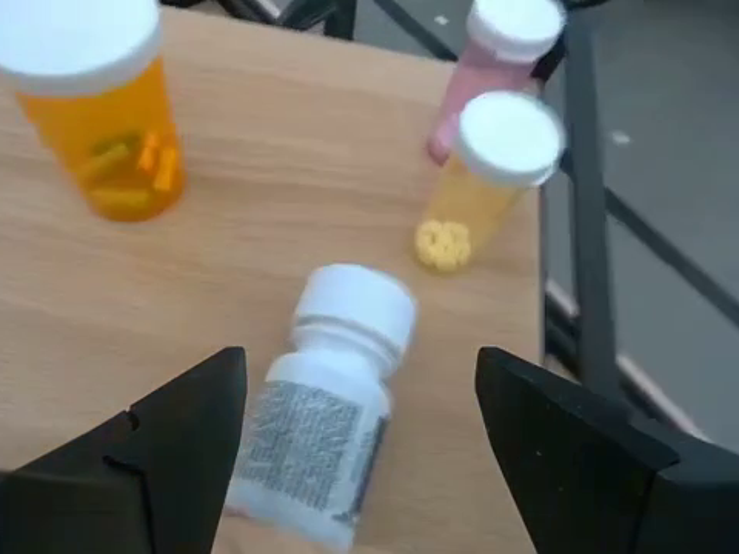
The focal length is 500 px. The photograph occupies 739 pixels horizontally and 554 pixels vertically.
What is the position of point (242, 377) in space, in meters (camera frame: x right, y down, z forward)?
(-0.026, 0.020, 0.098)

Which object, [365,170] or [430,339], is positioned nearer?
[430,339]

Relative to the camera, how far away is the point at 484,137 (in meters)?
0.13

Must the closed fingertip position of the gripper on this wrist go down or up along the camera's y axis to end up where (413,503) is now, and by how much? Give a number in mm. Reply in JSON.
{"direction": "down", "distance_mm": 48}

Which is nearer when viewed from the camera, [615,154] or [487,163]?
[487,163]

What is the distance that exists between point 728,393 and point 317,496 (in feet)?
4.83

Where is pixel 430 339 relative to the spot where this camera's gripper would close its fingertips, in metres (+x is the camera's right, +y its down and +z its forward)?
(0.020, 0.002, 0.060)

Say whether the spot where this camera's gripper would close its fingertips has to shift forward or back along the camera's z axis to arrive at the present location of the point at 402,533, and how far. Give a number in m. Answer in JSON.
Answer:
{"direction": "forward", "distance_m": 0.034}

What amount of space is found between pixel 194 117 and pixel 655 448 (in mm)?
186

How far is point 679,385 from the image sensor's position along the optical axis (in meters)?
1.25

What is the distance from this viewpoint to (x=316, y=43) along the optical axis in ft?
0.73

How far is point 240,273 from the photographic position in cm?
16.8

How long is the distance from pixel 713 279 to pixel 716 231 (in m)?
0.16

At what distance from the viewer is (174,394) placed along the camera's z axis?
77mm

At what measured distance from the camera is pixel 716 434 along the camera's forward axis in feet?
3.99

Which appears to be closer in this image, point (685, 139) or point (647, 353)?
point (647, 353)

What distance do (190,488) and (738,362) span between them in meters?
1.56

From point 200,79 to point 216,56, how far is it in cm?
1.5

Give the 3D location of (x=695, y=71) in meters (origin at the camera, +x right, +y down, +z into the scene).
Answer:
(1.083, -0.689, 1.773)

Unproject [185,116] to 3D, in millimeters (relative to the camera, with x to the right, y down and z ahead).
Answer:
(-74, -64, 193)

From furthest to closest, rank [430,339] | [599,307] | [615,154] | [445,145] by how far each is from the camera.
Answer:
[615,154] > [445,145] > [430,339] > [599,307]

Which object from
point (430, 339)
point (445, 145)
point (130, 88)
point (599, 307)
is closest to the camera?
point (130, 88)

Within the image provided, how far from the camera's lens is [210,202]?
0.584ft

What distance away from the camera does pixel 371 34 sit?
1617 millimetres

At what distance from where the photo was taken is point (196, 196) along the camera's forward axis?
0.584ft

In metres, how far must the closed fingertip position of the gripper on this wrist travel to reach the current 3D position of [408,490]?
0.06

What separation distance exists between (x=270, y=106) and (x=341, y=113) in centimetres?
2.9
